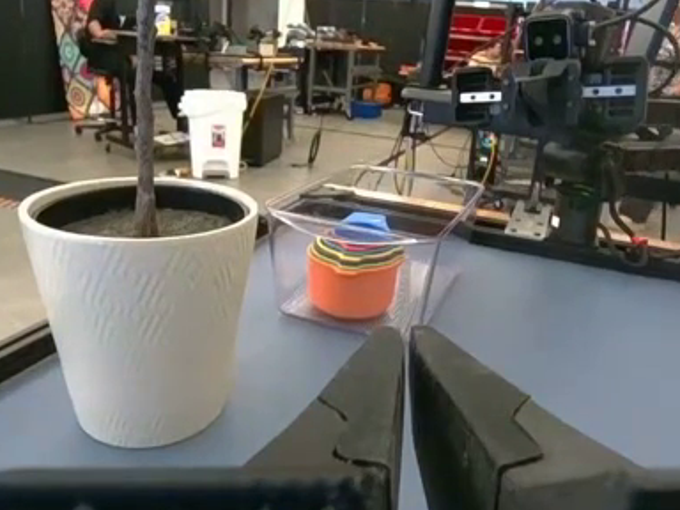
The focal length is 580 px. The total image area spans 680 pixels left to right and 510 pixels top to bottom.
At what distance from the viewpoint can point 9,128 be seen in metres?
5.04

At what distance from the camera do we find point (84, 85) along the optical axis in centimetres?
545.8

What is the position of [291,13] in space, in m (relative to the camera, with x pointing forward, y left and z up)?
(5.440, 0.464, 2.303)

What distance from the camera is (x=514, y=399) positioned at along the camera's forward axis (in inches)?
2.92

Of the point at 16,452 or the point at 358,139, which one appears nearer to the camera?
the point at 16,452

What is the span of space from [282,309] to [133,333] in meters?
0.23

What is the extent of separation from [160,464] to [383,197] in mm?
585

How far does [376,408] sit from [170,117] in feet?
16.70

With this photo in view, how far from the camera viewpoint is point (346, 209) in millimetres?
801

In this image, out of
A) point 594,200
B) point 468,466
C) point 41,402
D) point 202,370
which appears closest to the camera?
point 468,466

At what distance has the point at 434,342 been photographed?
9.6cm

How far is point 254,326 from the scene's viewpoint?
0.50 metres

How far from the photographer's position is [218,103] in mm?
3958

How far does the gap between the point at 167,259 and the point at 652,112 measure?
681 mm

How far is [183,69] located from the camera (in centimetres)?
457.9

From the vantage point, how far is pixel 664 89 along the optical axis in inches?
28.63

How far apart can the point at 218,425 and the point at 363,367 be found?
12.66 inches

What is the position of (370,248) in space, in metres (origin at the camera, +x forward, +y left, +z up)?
(0.477, -0.026, 0.005)

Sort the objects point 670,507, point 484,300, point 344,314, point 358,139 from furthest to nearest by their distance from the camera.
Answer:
point 358,139 → point 484,300 → point 344,314 → point 670,507

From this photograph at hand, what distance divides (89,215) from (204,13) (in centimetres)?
467.5

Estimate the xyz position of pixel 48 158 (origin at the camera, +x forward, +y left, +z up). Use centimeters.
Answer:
(420.9, 212.6, 70.5)

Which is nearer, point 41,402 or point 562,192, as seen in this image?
point 41,402

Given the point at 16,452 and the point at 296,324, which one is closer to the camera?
the point at 16,452
